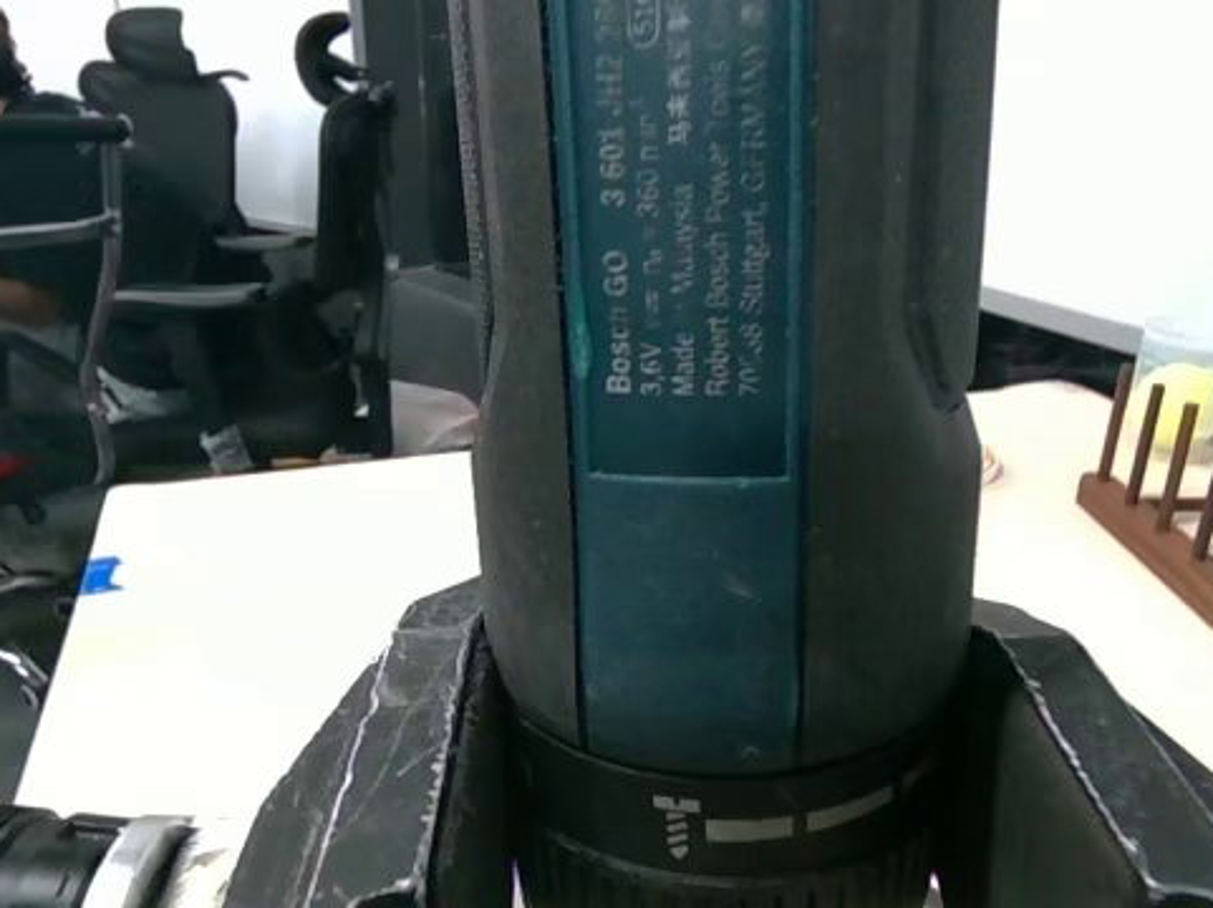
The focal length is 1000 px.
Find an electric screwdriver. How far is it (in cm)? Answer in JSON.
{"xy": [727, 99], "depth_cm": 5.7}
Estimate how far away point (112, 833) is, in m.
0.239
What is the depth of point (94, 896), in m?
0.220
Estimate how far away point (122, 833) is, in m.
0.238
